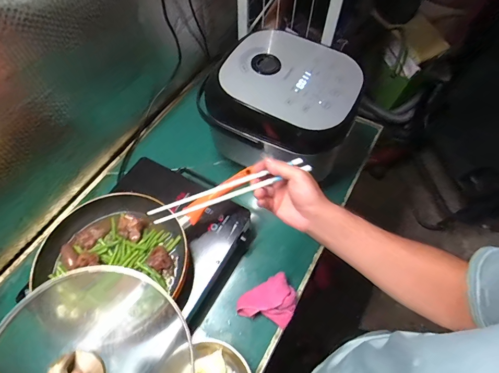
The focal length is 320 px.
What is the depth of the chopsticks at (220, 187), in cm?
47.4
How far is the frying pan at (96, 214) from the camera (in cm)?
61.9
